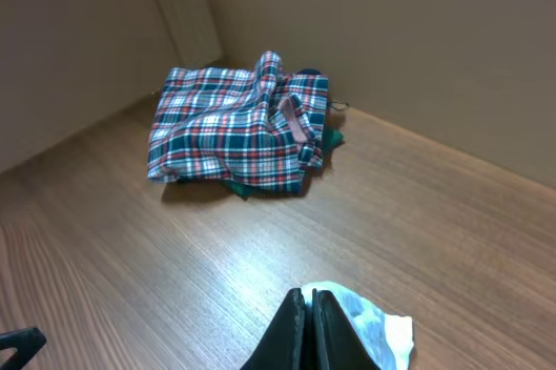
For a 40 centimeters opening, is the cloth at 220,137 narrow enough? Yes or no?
Yes.
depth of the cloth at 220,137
48.0 centimeters.
